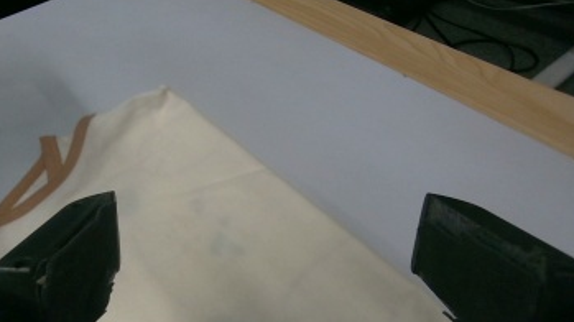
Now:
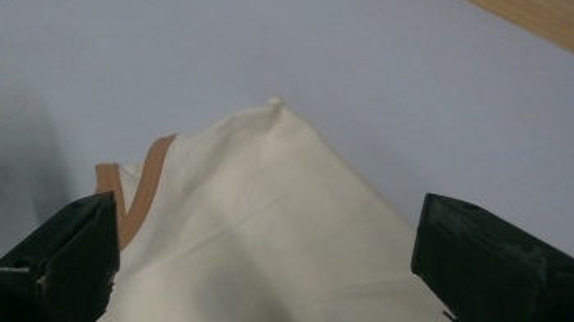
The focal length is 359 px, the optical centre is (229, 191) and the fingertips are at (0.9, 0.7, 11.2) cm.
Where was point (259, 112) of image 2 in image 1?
[153, 96]
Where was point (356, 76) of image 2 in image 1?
[219, 69]
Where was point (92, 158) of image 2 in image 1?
[36, 135]
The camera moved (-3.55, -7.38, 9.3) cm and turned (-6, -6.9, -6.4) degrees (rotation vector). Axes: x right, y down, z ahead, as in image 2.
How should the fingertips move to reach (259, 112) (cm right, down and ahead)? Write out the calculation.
Match in image 1: (153, 96)
Lens distortion: small
Without the rotation = (153, 96) rotated by (6, 6.9, 6.4) degrees = (209, 51)
Disparity in y = 51 − 112 = -61 px
Pixels from centre = 51 − 191 = -140 px
Depth = (focal length × move down − pixels from centre × move ahead) / disparity = (359 × (-7.38) − (-140) × 9.3) / (-61) = (-2649.42 − (-1302)) / (-61) = -1347.42 / (-61) = 22.1 cm
Right of the camera = (x − centre x) × depth / focal length = (259 − 229) × 22.1 / 359 = 1.8 cm
Down from the camera = (y − centre y) × depth / focal length = (112 − 191) × 22.1 / 359 = -4.9 cm
Offset = (right, down, depth) − fingertips = (1.8, -4.9, 22.1) − (0.9, 0.7, 11.2) = (0.9, -5.6, 10.9) cm
Between the fingers? no
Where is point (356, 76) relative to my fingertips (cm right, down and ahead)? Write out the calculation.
Match in image 1: (219, 69)
Lens distortion: small
Without the rotation = (219, 69) rotated by (6, 6.9, 6.4) degrees = (279, 27)
Disparity in x = 279 − 356 = -77 px
Pixels from centre = 279 − 229 = 50 px
Depth = (focal length × move right − pixels from centre × move ahead) / disparity = (359 × (-3.55) − 50 × 9.3) / (-77) = (-1274.45 − 465) / (-77) = -1739.45 / (-77) = 22.6 cm
Right of the camera = (x − centre x) × depth / focal length = (356 − 229) × 22.6 / 359 = 8.0 cm
Down from the camera = (y − centre y) × depth / focal length = (76 − 191) × 22.6 / 359 = -7.2 cm
Offset = (right, down, depth) − fingertips = (8.0, -7.2, 22.6) − (0.9, 0.7, 11.2) = (7.1, -7.9, 11.4) cm
Between the fingers? no
